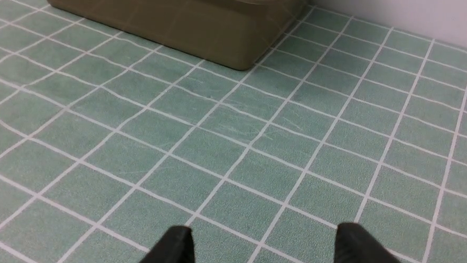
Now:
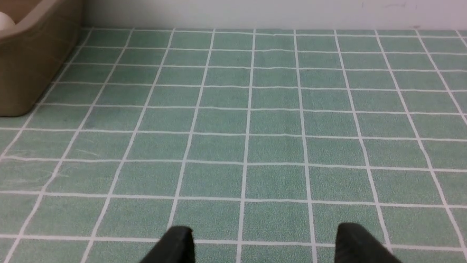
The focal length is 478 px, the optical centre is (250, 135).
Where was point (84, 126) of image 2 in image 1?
[293, 97]
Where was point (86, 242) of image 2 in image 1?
[279, 206]
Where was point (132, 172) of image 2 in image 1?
[329, 156]
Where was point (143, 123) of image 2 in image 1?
[346, 112]
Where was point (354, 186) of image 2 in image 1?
out of view
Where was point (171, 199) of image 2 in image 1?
[361, 195]
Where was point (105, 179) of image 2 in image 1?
[304, 153]
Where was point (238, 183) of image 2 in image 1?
[431, 206]
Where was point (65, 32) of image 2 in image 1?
[297, 4]
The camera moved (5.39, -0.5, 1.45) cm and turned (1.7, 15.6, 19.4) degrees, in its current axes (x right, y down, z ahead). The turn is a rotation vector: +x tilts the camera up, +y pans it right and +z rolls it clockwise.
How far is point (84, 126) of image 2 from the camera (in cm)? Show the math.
In image 1: (293, 97)
Lens distortion: small
With the camera's turn undone = (293, 97) rotated by (-1.7, -15.6, -19.4) degrees = (151, 120)
Parallax in x = 151 - 84 = 67 px
Pixels from centre = 151 - 250 = -99 px
Depth = (focal length × move right - pixels from centre × move ahead) / parallax = (478 × 5.39 - (-99) × 1.45) / 67 = (2576.42 - (-143.55)) / 67 = 2719.97 / 67 = 40.6 cm
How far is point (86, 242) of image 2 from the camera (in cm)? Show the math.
In image 1: (279, 206)
Lens distortion: small
With the camera's turn undone = (279, 206) rotated by (-1.7, -15.6, -19.4) degrees = (175, 230)
Parallax in x = 175 - 86 = 89 px
Pixels from centre = 175 - 250 = -75 px
Depth = (focal length × move right - pixels from centre × move ahead) / parallax = (478 × 5.39 - (-75) × 1.45) / 89 = (2576.42 - (-108.75)) / 89 = 2685.17 / 89 = 30.2 cm
